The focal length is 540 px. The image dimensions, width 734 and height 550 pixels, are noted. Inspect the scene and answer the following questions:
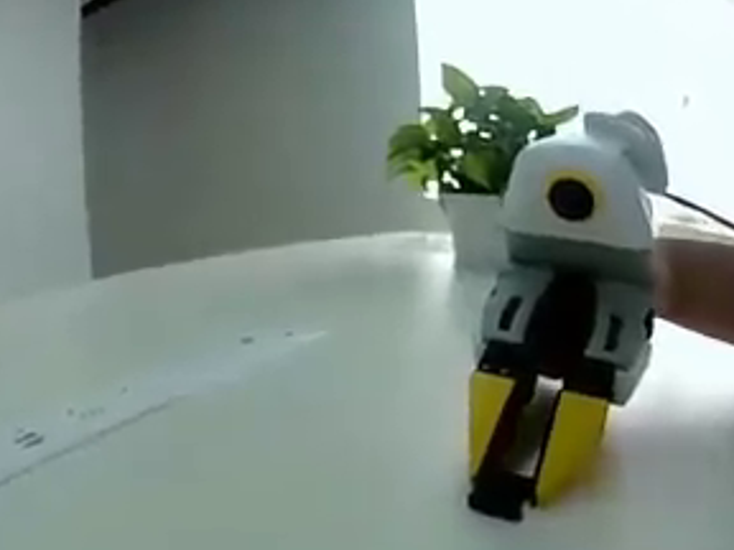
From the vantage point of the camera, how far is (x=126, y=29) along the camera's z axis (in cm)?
299.9

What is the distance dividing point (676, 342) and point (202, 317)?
18.47 inches

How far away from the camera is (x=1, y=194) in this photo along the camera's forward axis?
79.82 inches

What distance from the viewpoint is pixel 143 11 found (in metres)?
2.926

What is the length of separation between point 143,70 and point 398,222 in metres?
1.867

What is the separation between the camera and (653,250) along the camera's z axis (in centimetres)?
24.3

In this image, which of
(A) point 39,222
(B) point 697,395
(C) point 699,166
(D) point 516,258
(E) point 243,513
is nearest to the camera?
(E) point 243,513

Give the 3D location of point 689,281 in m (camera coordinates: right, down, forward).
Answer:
(0.198, -0.009, 0.291)

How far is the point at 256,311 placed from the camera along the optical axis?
1.736ft

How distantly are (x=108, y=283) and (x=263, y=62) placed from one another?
2220 millimetres

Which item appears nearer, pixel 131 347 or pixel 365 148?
pixel 131 347

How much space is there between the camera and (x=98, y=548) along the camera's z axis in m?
0.149

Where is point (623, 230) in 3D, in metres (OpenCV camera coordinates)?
(0.123, -0.028, 0.240)

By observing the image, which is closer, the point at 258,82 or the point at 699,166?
the point at 699,166

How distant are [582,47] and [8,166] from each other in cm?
256.6

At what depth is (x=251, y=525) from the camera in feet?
0.560

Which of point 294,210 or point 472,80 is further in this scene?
point 294,210

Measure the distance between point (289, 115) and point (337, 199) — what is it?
20.18 inches

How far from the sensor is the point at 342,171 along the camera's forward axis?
8.550ft

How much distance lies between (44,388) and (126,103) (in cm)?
327.8

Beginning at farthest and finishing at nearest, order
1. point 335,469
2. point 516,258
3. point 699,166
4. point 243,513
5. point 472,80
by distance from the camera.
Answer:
point 699,166 > point 472,80 > point 516,258 > point 335,469 > point 243,513

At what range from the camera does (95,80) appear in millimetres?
3169

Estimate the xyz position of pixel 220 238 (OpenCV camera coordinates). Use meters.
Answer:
(-0.801, -0.223, 2.945)
